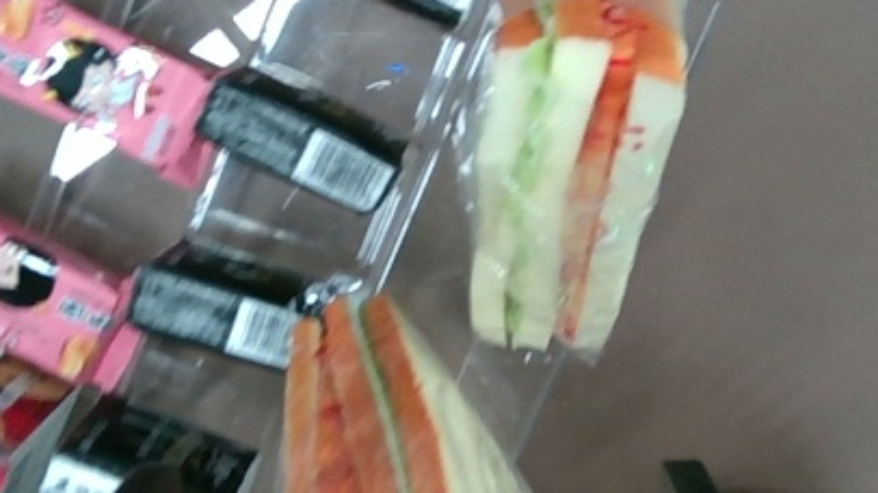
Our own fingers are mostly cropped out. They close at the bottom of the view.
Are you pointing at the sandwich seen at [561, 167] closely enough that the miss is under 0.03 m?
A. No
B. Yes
A
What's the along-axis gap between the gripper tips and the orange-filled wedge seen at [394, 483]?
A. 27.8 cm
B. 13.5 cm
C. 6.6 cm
C
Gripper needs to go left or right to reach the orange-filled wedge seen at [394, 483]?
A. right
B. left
B
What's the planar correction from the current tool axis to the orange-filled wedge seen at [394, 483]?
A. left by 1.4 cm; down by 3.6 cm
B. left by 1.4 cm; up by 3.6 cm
A
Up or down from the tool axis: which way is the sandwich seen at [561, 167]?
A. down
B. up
B
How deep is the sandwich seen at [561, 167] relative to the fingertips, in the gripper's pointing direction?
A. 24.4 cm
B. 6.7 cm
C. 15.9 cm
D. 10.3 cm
B
